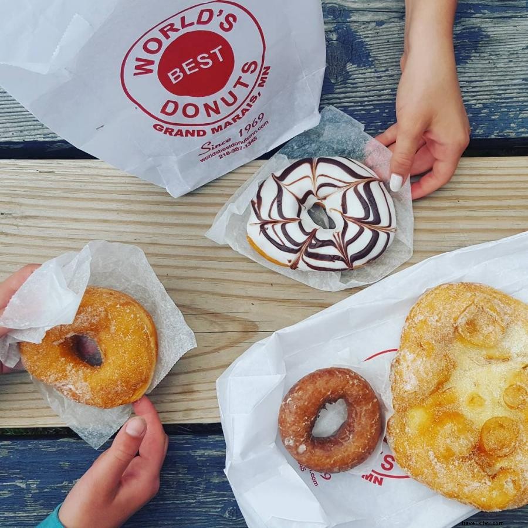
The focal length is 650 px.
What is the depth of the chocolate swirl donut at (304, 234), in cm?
45.8
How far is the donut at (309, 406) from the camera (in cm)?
43.6
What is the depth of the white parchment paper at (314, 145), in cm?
48.0
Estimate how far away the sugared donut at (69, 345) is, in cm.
44.4
